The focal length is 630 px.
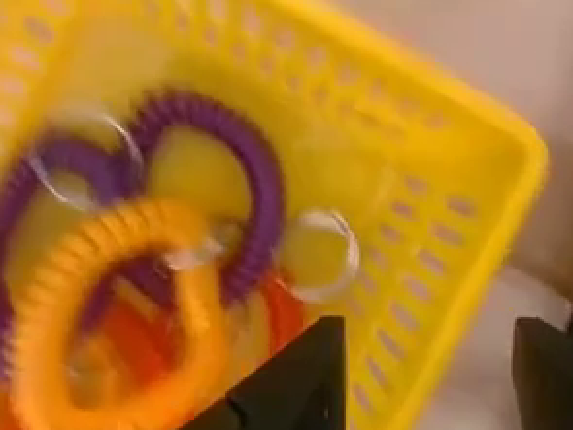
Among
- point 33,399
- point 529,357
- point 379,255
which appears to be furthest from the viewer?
point 379,255

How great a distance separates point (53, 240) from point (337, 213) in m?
0.072

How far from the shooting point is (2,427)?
16.9 centimetres

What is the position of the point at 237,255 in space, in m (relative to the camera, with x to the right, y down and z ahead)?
(-0.011, 0.010, 0.160)

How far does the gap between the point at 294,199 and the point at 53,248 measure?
0.061 m

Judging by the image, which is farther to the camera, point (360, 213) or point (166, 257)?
point (360, 213)

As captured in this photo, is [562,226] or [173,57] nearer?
[173,57]

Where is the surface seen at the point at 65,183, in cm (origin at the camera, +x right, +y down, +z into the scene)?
(-5.3, -0.7, 16.3)

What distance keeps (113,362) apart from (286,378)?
95mm

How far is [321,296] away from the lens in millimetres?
176

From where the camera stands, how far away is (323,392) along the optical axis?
3.04 inches

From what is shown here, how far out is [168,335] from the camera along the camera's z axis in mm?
163

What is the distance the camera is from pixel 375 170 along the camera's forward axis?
0.571 feet

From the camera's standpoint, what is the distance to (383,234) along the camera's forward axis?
0.574 ft

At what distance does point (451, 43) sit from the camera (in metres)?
0.174

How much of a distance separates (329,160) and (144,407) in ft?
0.254

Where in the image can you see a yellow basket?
(428, 281)

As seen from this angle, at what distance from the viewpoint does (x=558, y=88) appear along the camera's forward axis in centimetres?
17.9
